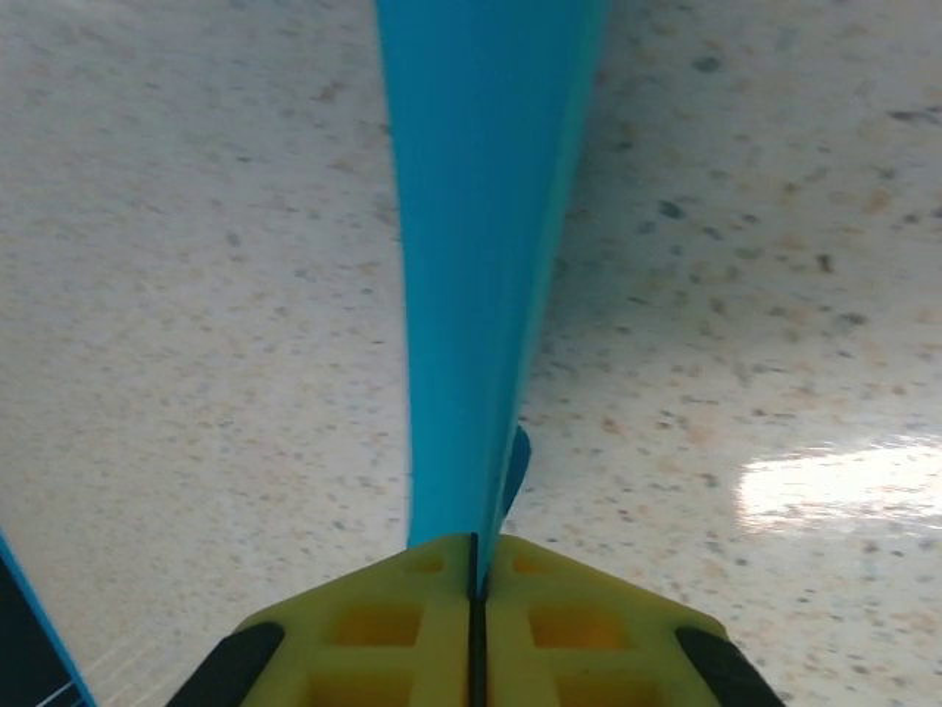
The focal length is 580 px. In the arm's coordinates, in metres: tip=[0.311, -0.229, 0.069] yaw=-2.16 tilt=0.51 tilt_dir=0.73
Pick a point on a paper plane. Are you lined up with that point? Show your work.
Paper plane: at (474, 295)
Going straight down, the gripper lands at: (591, 421)
Offset right in the picture ≈ -0.032 m
Offset up in the picture ≈ 0.028 m
Picture right, in the arm's axes = (cos(yaw), sin(yaw)) = (cos(-2.16), sin(-2.16)) = (-0.556, -0.831)
Picture up, in the arm's axes = (-sin(yaw), cos(yaw)) = (0.831, -0.556)
Move = offset right · picture right + offset up · picture up = -0.032 · (-0.556, -0.831) + 0.028 · (0.831, -0.556) = (0.041, 0.011) m
Goal = tip + move = (0.311, -0.229) + (0.041, 0.011) = (0.352, -0.218) m
Distance to move = √(0.041² + 0.011²) = 0.042 m
Lined up (within 0.02 m)? 0.042 ≥ 0.02, so no
